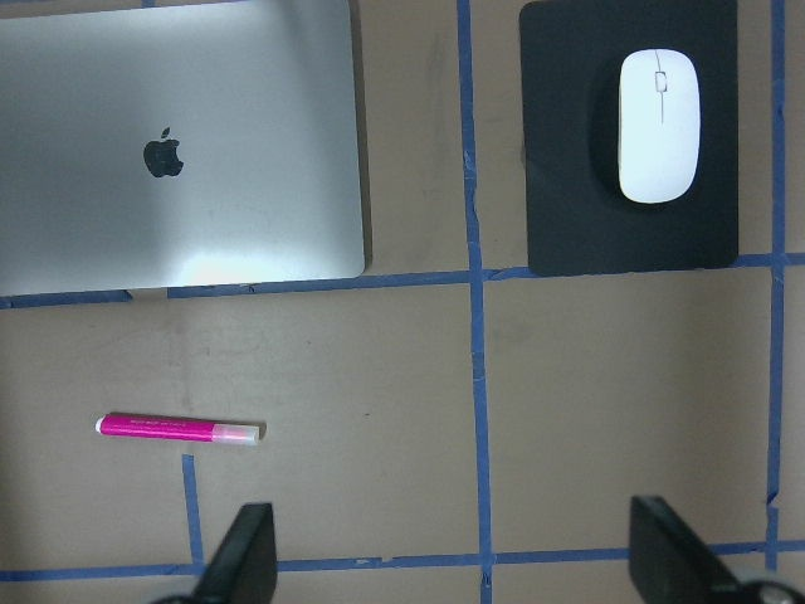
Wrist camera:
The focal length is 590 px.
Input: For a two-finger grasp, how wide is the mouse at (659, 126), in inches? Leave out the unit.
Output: 2.4
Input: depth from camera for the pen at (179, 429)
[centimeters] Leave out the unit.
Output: 48.2
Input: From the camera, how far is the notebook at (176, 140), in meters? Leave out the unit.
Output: 0.455
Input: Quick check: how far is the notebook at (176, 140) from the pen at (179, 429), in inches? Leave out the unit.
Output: 9.2
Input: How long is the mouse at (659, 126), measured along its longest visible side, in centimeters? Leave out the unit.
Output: 11.3
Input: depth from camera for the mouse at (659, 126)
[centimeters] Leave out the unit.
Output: 42.9
